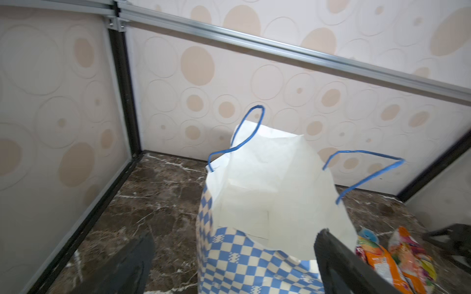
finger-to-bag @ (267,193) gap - 427 mm.
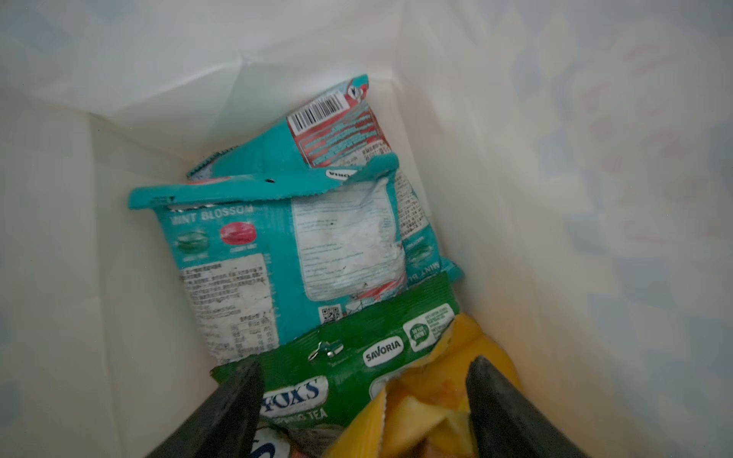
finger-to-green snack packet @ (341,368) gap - 43 mm.
